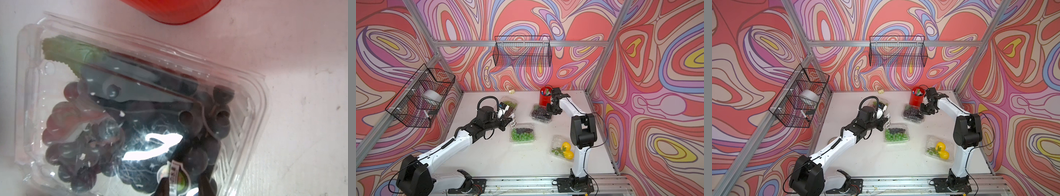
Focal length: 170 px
How much should the end effector move right or left, up or down, and forward or back to get to the dark-grape box at x=109, y=109? Use inches. Roughly is fine. 2 to the left; 1 up; 1 forward
Does the ray from the fingers go within 1 in of the small label at x=174, y=178? Yes
Teleop check — nudging the hand 0.91 in forward, would it still be short of the small label at x=174, y=178? No
